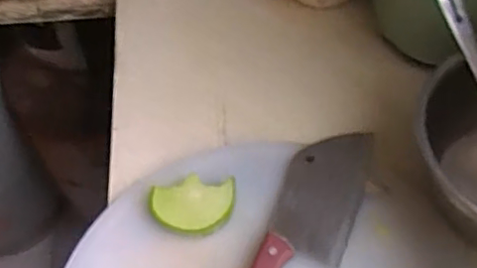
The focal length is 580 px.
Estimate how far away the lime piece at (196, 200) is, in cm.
55.4
